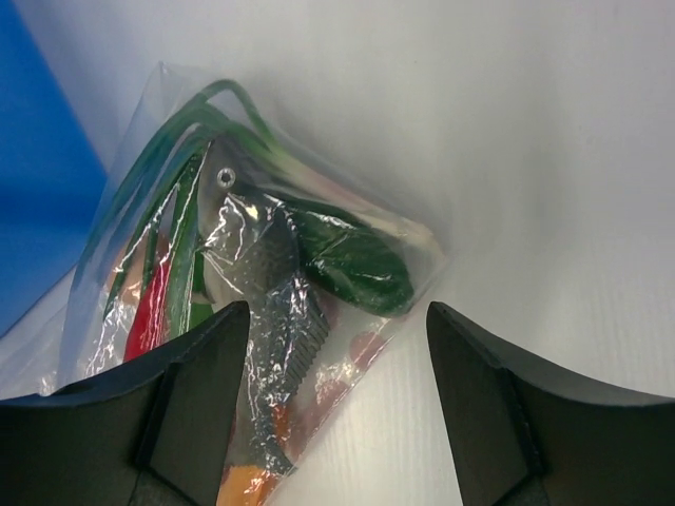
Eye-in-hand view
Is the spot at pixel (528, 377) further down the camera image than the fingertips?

yes

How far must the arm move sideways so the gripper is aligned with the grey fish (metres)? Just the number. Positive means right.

-0.043

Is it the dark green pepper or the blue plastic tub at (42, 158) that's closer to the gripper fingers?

dark green pepper

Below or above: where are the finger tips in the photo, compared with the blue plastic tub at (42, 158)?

below

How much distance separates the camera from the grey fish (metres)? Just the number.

0.225

